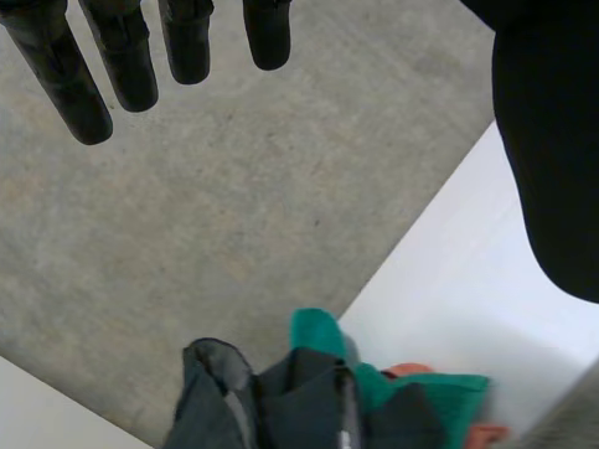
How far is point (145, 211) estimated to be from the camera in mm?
577

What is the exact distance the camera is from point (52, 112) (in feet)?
1.801

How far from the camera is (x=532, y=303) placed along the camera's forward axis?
1.131 ft

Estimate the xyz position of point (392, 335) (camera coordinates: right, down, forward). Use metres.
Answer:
(0.092, 0.111, 0.483)

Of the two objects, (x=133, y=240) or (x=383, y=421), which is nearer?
(x=383, y=421)

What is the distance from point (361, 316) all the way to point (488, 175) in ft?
0.697

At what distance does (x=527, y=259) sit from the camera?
1.252ft

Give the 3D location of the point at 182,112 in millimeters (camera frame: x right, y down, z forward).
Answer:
(-136, -130, 570)

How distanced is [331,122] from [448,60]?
16.2 centimetres

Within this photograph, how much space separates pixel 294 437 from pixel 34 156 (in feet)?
1.467

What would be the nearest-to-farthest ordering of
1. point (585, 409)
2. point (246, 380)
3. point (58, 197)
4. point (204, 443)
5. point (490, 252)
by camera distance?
point (585, 409), point (204, 443), point (246, 380), point (490, 252), point (58, 197)

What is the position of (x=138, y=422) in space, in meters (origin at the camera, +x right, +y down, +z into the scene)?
(-0.209, 0.257, 0.609)

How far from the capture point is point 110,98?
1.823ft

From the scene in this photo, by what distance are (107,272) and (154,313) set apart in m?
0.076

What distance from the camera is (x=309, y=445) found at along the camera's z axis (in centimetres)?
28.6

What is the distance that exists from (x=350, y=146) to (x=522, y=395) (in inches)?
14.74

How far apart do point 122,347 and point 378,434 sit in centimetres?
40.8

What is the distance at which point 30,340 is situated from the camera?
57.6 cm

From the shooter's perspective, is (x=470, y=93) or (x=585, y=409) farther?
(x=470, y=93)

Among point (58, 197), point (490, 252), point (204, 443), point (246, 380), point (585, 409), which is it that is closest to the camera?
point (585, 409)

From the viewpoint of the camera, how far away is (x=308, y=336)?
0.505m

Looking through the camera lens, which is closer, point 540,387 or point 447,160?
point 540,387

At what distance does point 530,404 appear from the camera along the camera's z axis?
11.34 inches
